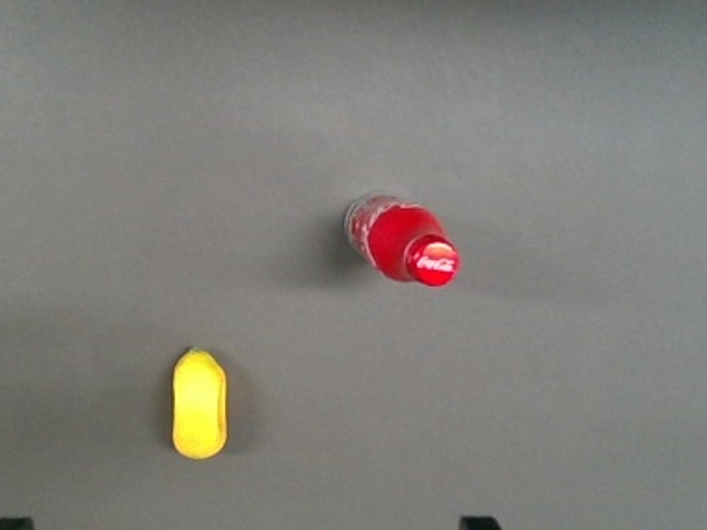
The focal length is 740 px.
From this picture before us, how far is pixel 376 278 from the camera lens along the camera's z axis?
62.0 cm

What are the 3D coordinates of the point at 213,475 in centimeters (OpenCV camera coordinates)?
(-12.1, 18.2, 62.5)

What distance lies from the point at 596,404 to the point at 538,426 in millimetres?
54

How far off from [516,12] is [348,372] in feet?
1.042

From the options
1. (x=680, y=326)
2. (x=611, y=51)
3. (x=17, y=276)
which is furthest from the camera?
(x=680, y=326)

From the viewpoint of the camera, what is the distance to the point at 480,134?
1.992 ft

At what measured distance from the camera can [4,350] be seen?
577 mm

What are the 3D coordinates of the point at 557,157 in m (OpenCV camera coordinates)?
(0.164, -0.087, 0.620)

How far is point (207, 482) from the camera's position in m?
0.626

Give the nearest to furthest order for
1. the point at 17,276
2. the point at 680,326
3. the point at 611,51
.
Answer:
the point at 17,276 → the point at 611,51 → the point at 680,326

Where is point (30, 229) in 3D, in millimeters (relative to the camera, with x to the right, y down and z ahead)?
(-254, -28, 562)

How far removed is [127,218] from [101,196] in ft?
0.087

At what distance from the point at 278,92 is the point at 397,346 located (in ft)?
0.759

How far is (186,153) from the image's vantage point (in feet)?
1.875

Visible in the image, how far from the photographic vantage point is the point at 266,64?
57.1cm

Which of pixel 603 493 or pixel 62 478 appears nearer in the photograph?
pixel 62 478

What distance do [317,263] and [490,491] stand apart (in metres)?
0.265

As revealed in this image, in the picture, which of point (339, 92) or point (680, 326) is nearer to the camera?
point (339, 92)

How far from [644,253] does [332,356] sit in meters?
0.276

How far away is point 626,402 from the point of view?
0.674 metres

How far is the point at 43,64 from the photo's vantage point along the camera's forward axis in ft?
1.782

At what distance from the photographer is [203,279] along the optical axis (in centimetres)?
59.1

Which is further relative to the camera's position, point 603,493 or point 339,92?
point 603,493
